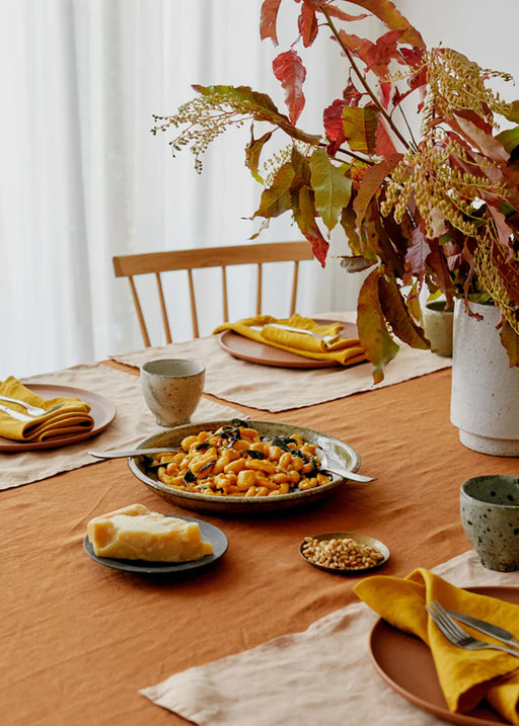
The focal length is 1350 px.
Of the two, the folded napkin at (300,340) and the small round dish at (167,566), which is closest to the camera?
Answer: the small round dish
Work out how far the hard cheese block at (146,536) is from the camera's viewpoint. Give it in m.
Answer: roughly 1.470 m
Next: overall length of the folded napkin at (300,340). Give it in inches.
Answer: roughly 9.9 in
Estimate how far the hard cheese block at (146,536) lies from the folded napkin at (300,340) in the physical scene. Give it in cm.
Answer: roughly 86.3 cm
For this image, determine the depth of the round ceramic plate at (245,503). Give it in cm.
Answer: roughly 157.6 cm
